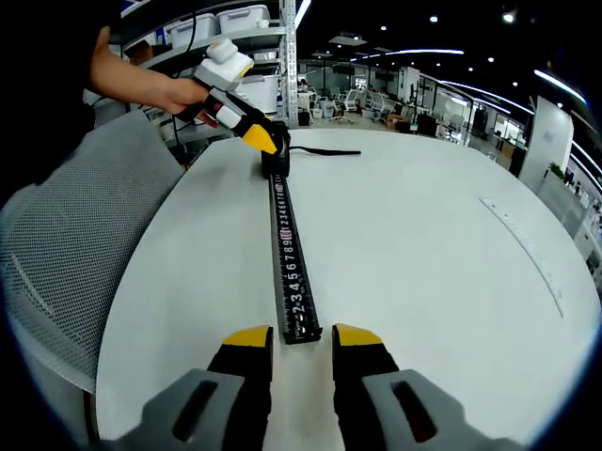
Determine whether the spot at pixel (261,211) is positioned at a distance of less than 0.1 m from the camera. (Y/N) N
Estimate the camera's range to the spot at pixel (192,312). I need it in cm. 14.1 cm
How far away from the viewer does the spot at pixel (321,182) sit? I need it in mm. 298 mm
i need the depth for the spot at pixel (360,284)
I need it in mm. 164 mm
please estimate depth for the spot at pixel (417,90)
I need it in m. 3.624 m
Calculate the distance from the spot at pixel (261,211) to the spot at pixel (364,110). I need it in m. 5.308 m
